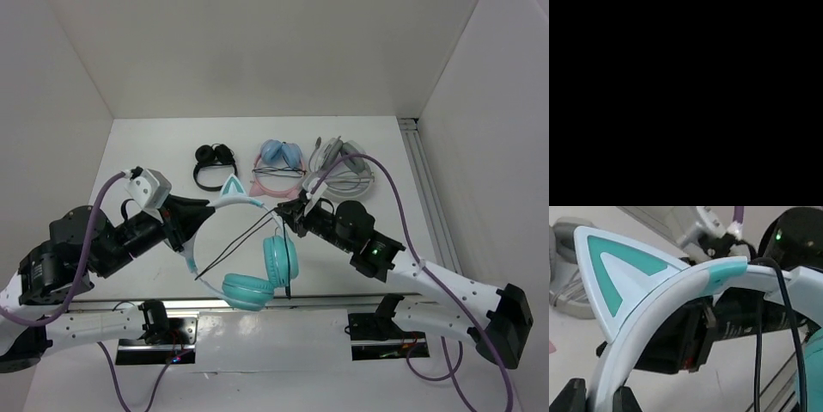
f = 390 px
### Find the depth of the spot at (689, 273).
(A) 8 centimetres
(B) 63 centimetres
(C) 16 centimetres
(D) 32 centimetres
(C)

### What's the depth of the spot at (594, 255) in this frame?
(A) 15 centimetres
(B) 10 centimetres
(A)

### Looking at this photo, what's the depth of the spot at (651, 265)?
(A) 72 centimetres
(B) 16 centimetres
(C) 34 centimetres
(B)

### Guess how far the spot at (770, 249) is from the lens.
(A) 9 centimetres
(B) 18 centimetres
(C) 34 centimetres
(D) 65 centimetres
(C)

### From the viewpoint of this shot, is the spot at (820, 306) under 10 centimetres away?
(A) No
(B) Yes
(A)

### Is it the spot at (593, 362) or the spot at (685, 265) that's closer to the camera?
(A) the spot at (593, 362)
(B) the spot at (685, 265)
(B)

